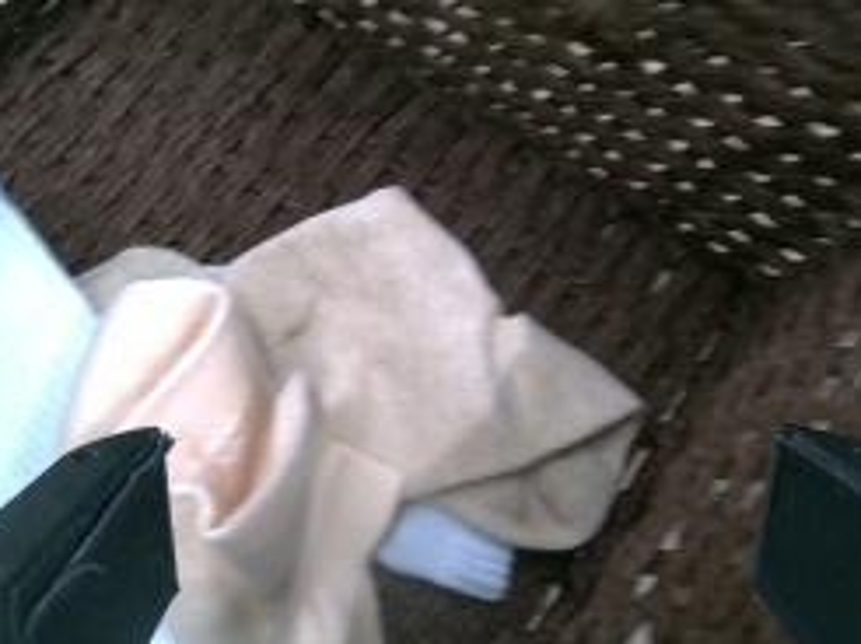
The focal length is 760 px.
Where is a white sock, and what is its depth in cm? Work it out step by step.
Location: (435, 551)
Edges: (389, 529), (508, 569)
Size in pixels = sqrt((508 - 389)^2 + (569 - 529)^2) = 126 px
True size ≈ 3.4 cm
Distance from the camera = focal length * true size / size in pixels = 760 * 3.4 / 126 = 20.5 cm
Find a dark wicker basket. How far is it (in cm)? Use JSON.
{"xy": [761, 183], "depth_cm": 20.0}
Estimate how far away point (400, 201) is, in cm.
20.6
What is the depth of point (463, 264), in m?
0.206
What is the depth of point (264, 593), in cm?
16.0
